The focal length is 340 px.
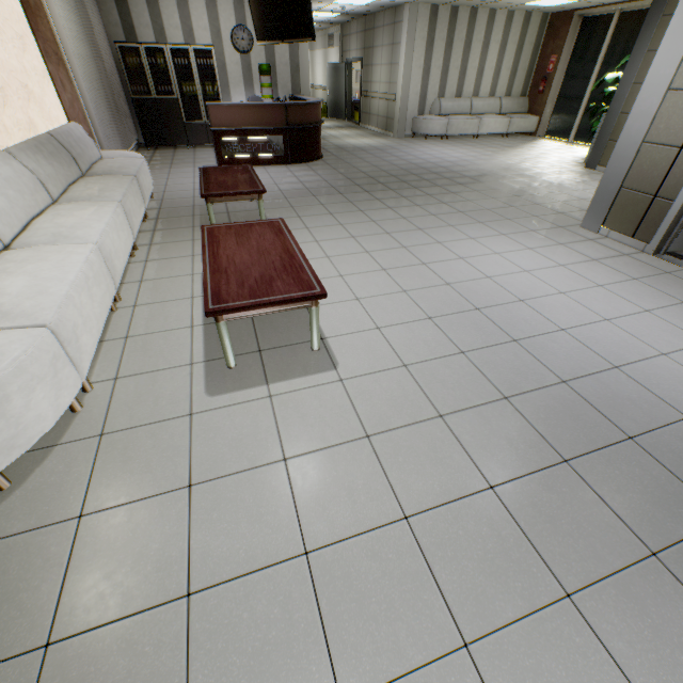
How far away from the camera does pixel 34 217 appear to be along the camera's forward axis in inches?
125

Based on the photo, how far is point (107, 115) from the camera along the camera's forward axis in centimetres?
663

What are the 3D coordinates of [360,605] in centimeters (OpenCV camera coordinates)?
(8, 108, 139)

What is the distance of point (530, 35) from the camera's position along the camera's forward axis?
36.4ft

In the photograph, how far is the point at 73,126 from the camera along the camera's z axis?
480 centimetres

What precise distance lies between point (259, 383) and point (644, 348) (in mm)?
3028

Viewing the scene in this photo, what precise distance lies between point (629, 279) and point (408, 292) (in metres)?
2.46

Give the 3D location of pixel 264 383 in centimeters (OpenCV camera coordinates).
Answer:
(-54, 29, 238)

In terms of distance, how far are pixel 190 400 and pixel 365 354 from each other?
4.18ft

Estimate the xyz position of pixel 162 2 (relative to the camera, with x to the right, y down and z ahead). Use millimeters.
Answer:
(-4257, -8069, 8133)

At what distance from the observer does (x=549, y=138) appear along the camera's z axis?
1173 centimetres

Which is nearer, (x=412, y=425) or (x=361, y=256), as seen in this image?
(x=412, y=425)

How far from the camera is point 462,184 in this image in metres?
6.80

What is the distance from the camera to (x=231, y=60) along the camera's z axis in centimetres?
912

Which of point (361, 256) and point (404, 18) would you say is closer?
point (361, 256)

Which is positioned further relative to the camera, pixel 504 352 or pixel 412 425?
pixel 504 352

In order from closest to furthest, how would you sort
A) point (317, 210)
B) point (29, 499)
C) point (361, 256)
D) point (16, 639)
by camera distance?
point (16, 639)
point (29, 499)
point (361, 256)
point (317, 210)

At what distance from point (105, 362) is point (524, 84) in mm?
15453

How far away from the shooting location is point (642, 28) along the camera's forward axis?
6594 millimetres

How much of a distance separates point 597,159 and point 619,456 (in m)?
8.72

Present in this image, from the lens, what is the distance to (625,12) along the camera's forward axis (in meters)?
9.17

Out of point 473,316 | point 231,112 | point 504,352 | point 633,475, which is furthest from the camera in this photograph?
point 231,112

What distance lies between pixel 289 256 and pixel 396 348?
3.72ft
